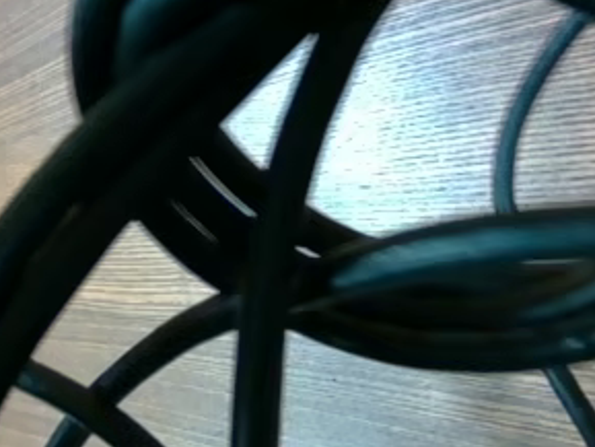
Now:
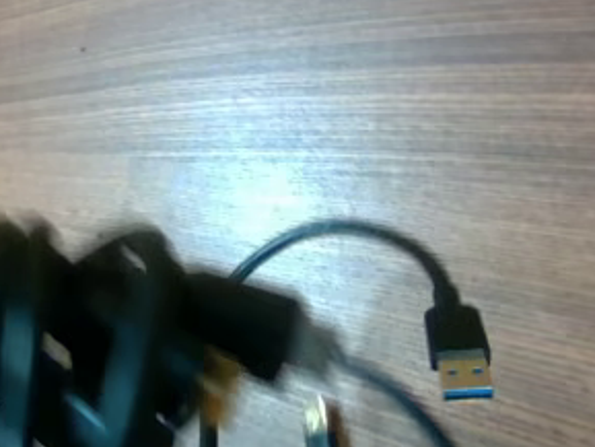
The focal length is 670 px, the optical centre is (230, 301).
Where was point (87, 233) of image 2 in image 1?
hidden
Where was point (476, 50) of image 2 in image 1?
out of view
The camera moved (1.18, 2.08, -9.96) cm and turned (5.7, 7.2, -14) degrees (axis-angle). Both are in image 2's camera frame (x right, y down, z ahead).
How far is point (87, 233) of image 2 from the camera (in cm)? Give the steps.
Match in image 1: hidden, so can't triangulate
Depth ≈ 43.3 cm
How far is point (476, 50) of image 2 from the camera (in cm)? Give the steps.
Match in image 1: out of view, so can't triangulate
Depth ≈ 29.2 cm
